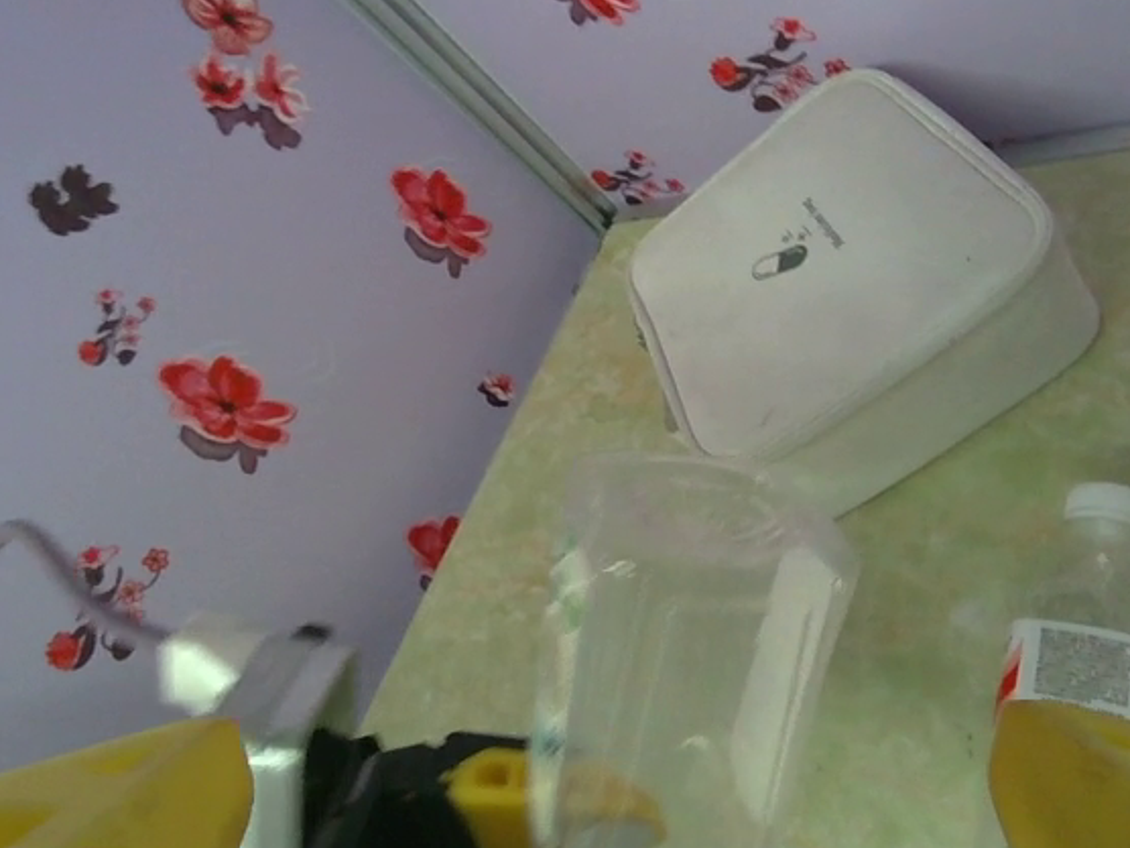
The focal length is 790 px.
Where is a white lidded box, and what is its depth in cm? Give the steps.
Location: (852, 257)
Edge pixels: (692, 445), (1008, 167)
Size in the image = √((1008 − 692)² + (445 − 167)²) = 421 px
Actual size ≈ 22.6 cm
Distance from the camera = focal length × actual size ÷ size in the image = 790 × 22.6 ÷ 421 = 42.4 cm
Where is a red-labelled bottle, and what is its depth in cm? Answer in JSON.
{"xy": [1090, 653], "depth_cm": 31.1}
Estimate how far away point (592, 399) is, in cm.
71.4
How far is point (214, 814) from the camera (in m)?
0.088
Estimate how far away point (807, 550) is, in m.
0.171
